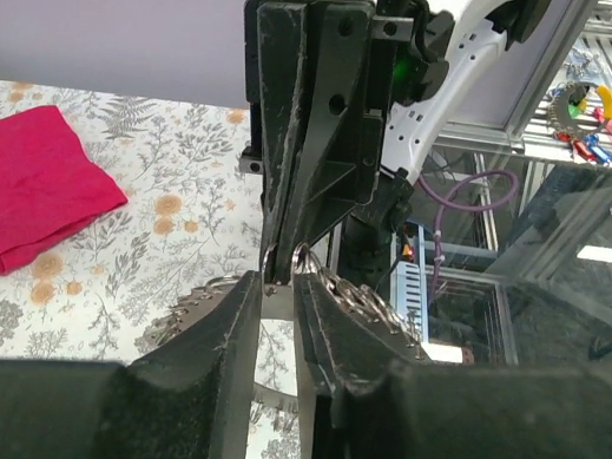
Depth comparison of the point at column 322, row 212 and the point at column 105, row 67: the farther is the point at column 105, row 67.
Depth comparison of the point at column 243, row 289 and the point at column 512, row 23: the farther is the point at column 512, row 23.
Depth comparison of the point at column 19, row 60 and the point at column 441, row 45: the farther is the point at column 19, row 60.
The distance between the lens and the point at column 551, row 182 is 30.7 inches.
